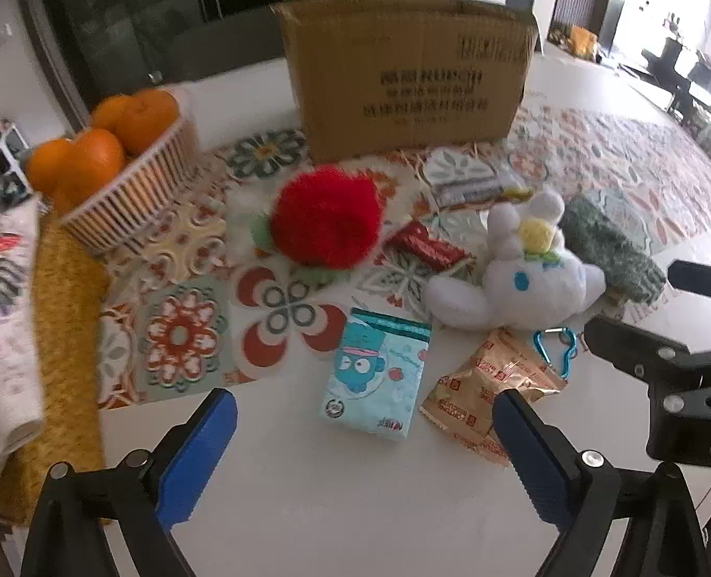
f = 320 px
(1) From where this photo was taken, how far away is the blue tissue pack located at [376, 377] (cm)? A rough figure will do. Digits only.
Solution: 18
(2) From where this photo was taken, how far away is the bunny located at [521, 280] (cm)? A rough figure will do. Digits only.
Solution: 18
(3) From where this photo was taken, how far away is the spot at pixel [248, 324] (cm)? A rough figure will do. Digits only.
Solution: 23
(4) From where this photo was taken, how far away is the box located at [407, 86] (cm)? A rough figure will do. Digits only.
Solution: 25
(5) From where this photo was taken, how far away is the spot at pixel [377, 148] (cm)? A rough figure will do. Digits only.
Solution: 31
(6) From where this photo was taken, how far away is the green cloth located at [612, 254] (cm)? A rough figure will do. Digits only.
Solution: 22
